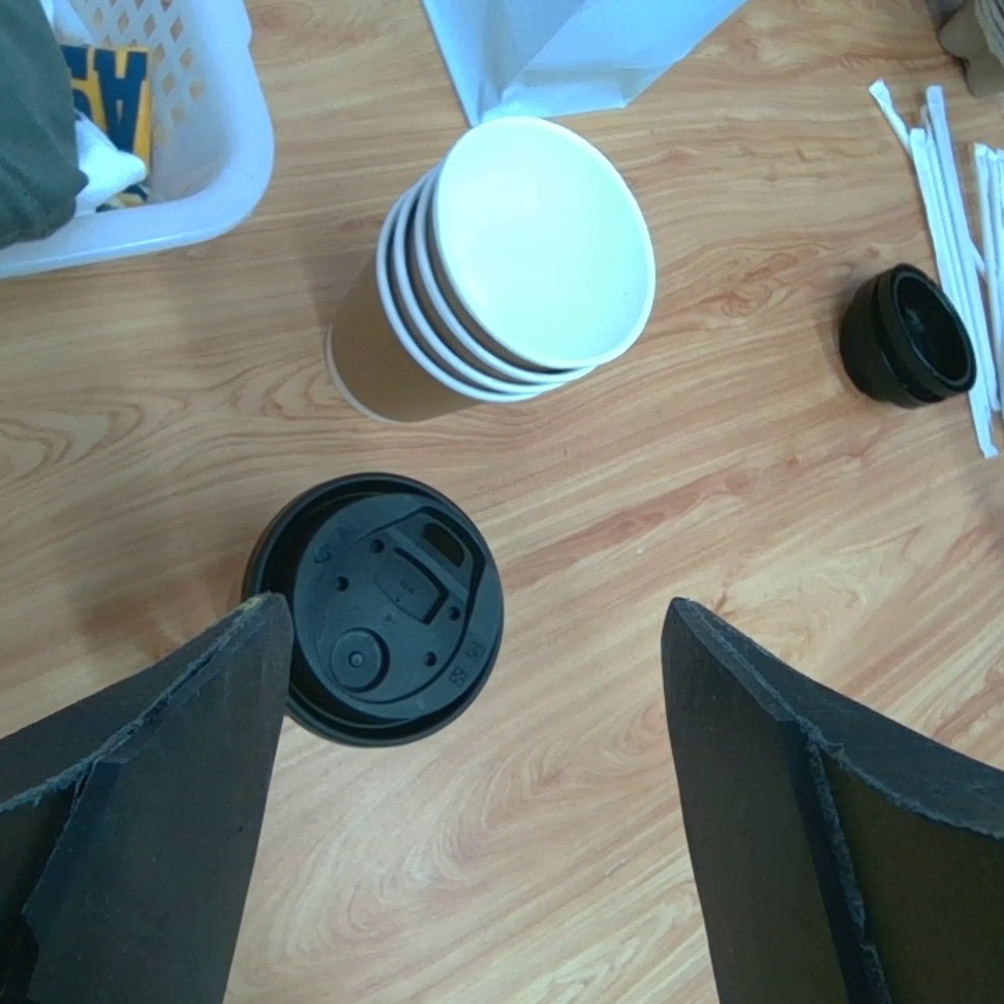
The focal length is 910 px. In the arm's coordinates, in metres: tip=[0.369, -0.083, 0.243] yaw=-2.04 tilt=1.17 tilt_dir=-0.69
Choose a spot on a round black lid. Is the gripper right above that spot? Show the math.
Round black lid: pixel (371, 555)
Going straight down, the gripper lands at: (196, 686)
Error right in the picture ~ 0.031 m
Error up in the picture ~ 0.037 m
Picture right, in the arm's axes = (cos(yaw), sin(yaw)) = (cos(-2.04), sin(-2.04)) = (-0.452, -0.892)
Picture up, in the arm's axes = (-sin(yaw), cos(yaw)) = (0.892, -0.452)
Move = error right * picture right + error up * picture up = 0.031 * (-0.452, -0.892) + 0.037 * (0.892, -0.452) = (0.019, -0.044) m
New position = tip + move = (0.369, -0.083) + (0.019, -0.044) = (0.388, -0.127) m
Length of the move = sqrt(0.019**2 + (-0.044)**2) = 0.048 m
Lined up (within 0.02 m)? 0.048 >= 0.02, so no
